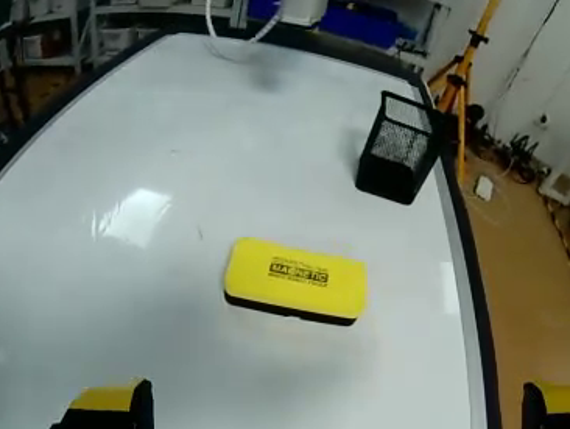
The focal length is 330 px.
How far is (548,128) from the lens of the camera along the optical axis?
208.2 cm

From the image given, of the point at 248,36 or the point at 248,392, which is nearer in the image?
the point at 248,392

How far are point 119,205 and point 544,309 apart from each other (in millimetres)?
1799

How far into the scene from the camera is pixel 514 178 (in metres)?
2.012

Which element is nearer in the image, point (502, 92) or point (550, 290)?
point (550, 290)

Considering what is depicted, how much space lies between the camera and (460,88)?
151.8 cm

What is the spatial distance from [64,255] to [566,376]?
1.802 meters

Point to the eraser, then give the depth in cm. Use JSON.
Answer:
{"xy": [295, 281], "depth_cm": 25.2}

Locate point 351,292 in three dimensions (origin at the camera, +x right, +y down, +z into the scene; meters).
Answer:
(0.052, 0.061, 0.250)

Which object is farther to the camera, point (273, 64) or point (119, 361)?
point (273, 64)

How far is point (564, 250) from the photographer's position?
1571 millimetres

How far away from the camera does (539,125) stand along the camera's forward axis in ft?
6.867

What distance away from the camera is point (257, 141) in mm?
407

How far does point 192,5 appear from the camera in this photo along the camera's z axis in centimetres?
171.2

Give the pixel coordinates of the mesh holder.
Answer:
(396,148)

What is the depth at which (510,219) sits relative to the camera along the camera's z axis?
5.472 ft

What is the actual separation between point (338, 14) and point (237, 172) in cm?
164.7

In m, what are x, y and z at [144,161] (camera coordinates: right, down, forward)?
(-0.165, -0.063, 0.355)

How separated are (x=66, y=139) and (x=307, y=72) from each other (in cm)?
43.6
